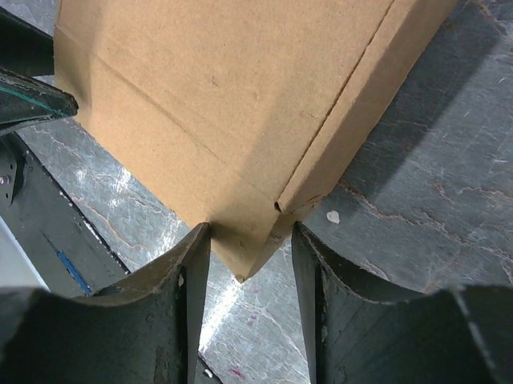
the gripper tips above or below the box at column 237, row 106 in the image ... below
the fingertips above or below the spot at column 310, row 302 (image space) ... above
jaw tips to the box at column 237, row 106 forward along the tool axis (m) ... 0.02
